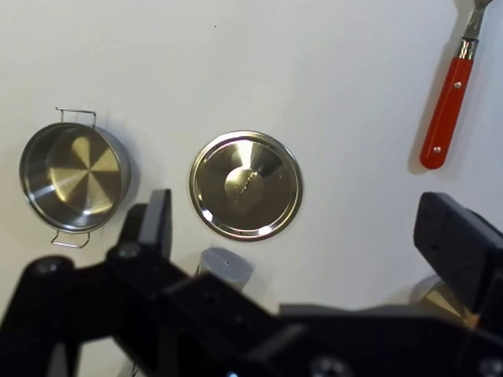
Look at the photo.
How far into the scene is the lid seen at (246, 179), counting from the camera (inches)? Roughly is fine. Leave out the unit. 16
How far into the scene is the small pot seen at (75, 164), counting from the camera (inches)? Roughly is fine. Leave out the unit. 17
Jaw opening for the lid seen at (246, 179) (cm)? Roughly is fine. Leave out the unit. 10
